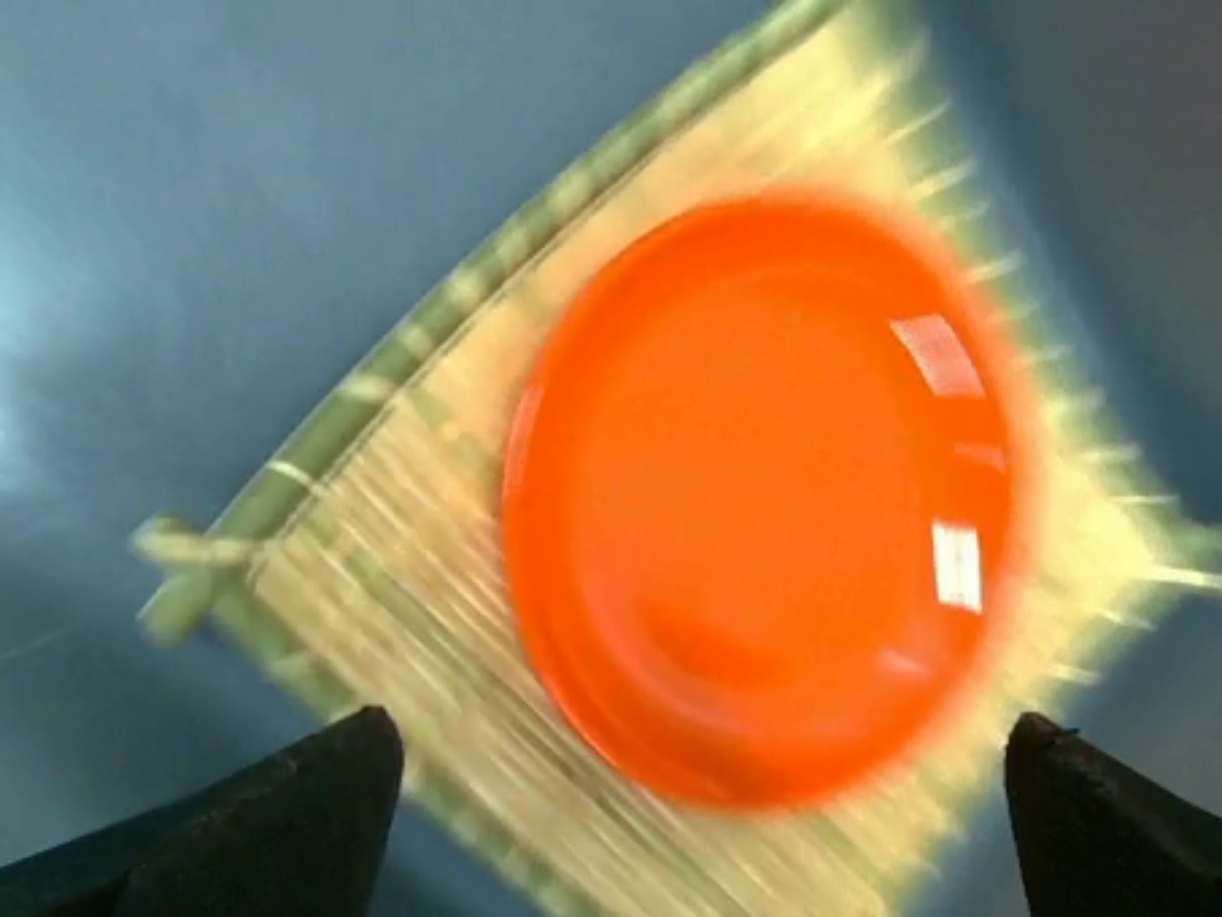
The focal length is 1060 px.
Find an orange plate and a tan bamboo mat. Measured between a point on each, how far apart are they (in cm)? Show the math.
Orange plate: at (764, 497), depth ≈ 27.0 cm
Tan bamboo mat: at (449, 699), depth ≈ 23.8 cm
Offset in the image plane ≈ 8.6 cm
Depth offset = 27.0 - 23.8 = 3.2 cm
Straight-line distance = √(offset in the image plane² + depth offset²) = √(8.6² + 3.2²) = 9.2 cm
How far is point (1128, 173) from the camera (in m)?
0.274
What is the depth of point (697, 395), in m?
0.257
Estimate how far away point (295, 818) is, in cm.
11.6
